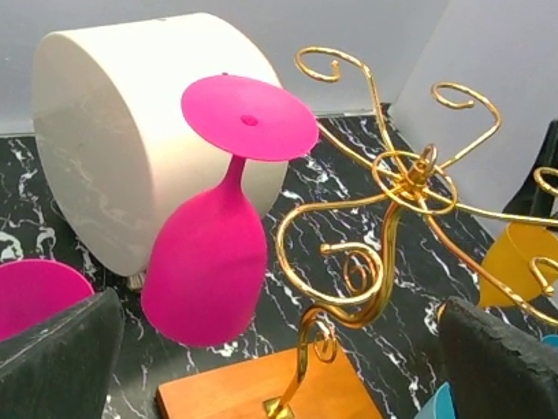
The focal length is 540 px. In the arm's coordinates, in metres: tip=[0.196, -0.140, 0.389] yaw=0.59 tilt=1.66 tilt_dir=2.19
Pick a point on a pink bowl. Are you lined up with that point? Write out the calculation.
Pink bowl: at (15, 296)
Spot straight below the gripper: below the image
Gap right in the image ≈ -0.126 m
Gap up in the image ≈ 0.160 m
Image right, in the arm's axes = (cos(yaw), sin(yaw)) = (cos(0.59), sin(0.59)) = (0.831, 0.556)
Image up, in the arm's axes = (-sin(yaw), cos(yaw)) = (-0.556, 0.831)
Move = gap right × image right + gap up × image up = -0.126 × (0.831, 0.556) + 0.160 × (-0.556, 0.831) = (-0.194, 0.063) m
Target = tip + move = (0.196, -0.140) + (-0.194, 0.063) = (0.002, -0.077) m
Length of the move = √((-0.194)² + 0.063²) = 0.204 m
Lined up (within 0.02 m)? 0.204 ≥ 0.02, so no
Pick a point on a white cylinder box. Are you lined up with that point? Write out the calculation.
White cylinder box: at (122, 156)
Spot straight below the gripper: below the image
Gap right in the image ≈ -0.081 m
Gap up in the image ≈ 0.287 m
Image right, in the arm's axes = (cos(yaw), sin(yaw)) = (cos(0.59), sin(0.59)) = (0.831, 0.556)
Image up, in the arm's axes = (-sin(yaw), cos(yaw)) = (-0.556, 0.831)
Move = gap right × image right + gap up × image up = -0.081 × (0.831, 0.556) + 0.287 × (-0.556, 0.831) = (-0.227, 0.193) m
Target = tip + move = (0.196, -0.140) + (-0.227, 0.193) = (-0.031, 0.053) m
Length of the move = √((-0.227)² + 0.193²) = 0.298 m
Lined up (within 0.02 m)? 0.298 ≥ 0.02, so no
